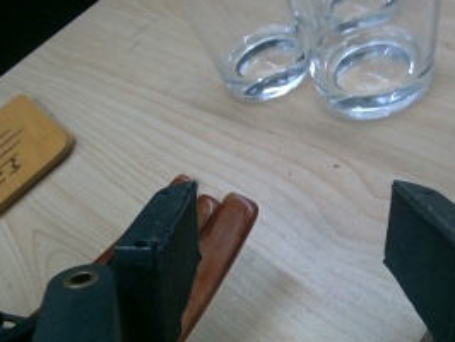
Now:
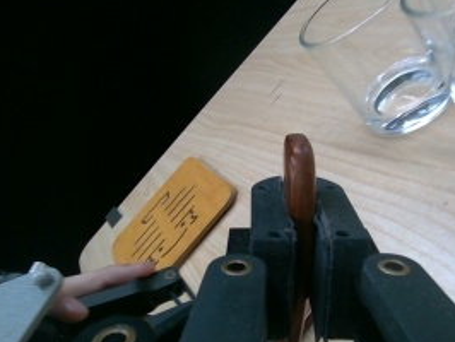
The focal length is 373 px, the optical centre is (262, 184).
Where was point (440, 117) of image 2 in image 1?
[297, 89]
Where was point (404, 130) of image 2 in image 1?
[262, 97]
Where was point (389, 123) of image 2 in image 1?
[249, 88]
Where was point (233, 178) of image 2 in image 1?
[72, 126]
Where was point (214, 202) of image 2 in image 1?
[44, 151]
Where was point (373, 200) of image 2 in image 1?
[222, 165]
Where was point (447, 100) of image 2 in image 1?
[305, 73]
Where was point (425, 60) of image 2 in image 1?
[290, 30]
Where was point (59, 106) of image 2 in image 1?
out of view
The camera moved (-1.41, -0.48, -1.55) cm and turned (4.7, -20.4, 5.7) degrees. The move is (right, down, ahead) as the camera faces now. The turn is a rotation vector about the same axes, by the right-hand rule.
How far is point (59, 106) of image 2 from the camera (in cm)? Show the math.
Same point in image 1: out of view, so can't triangulate
Depth by eye ≈ 115.4 cm
